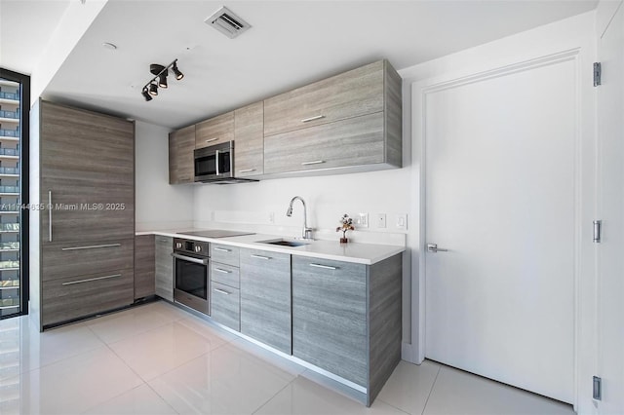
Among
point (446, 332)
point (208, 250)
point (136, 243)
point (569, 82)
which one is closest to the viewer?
point (569, 82)

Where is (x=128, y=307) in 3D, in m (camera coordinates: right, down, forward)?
(-2.09, 1.14, 3.15)

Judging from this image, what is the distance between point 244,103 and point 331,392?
2.64 metres

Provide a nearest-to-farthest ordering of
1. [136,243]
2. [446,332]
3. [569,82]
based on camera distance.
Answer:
[569,82] < [446,332] < [136,243]

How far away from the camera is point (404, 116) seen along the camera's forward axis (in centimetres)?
214

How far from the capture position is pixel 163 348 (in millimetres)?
2266

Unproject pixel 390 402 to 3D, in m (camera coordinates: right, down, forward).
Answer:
(0.47, 1.17, 1.66)

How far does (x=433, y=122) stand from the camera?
2062mm

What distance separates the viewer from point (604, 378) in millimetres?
1368

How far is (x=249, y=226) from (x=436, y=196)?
6.69ft

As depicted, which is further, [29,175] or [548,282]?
[29,175]

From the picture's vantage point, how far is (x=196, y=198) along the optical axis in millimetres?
3924

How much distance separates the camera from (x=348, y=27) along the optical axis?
64.5 inches

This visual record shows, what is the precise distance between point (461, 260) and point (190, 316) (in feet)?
8.73

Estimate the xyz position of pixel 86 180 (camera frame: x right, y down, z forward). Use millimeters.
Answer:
(-2284, -271, 2801)

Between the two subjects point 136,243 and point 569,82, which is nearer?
point 569,82

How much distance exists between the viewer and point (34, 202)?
268 cm

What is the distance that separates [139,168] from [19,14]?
5.44 feet

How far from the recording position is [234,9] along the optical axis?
1474 millimetres

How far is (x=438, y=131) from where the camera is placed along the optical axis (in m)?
2.04

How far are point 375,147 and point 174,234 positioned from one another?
7.78 feet

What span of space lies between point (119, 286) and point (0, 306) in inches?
45.0

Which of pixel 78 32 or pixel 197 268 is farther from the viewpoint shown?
pixel 197 268
